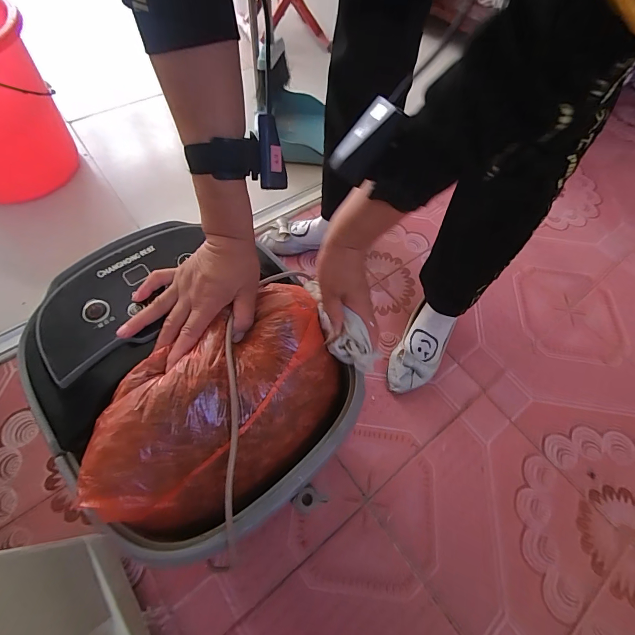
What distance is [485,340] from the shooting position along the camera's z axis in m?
0.711

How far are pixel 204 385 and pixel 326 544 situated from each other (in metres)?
0.364

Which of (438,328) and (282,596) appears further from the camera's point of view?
(438,328)

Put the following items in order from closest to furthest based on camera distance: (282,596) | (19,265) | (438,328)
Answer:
(282,596) < (438,328) < (19,265)

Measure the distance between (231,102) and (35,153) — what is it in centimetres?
80.1

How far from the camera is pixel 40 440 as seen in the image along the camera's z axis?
55.6 cm

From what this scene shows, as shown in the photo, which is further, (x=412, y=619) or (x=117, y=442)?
(x=412, y=619)

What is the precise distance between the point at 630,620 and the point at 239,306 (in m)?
0.723

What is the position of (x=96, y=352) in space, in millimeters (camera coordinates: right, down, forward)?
(-228, 36, 348)

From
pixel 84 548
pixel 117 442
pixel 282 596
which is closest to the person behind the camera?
pixel 117 442

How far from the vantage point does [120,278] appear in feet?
1.267

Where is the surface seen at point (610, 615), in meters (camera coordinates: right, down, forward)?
(0.431, 0.439, 0.497)

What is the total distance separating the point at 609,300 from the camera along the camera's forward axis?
779 millimetres

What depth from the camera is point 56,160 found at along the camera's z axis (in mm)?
840

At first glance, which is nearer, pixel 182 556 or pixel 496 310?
pixel 182 556

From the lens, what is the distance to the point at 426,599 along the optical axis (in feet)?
1.604

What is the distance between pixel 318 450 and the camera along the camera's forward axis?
34.7 centimetres

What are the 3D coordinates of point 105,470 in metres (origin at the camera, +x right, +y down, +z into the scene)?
(-0.181, 0.130, 0.287)

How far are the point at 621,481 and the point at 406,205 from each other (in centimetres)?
65.2

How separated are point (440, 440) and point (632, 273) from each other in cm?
67.5

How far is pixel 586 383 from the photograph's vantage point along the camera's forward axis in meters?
0.680

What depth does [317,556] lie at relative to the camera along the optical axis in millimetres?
501

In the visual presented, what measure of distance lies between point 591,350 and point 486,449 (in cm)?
34.8
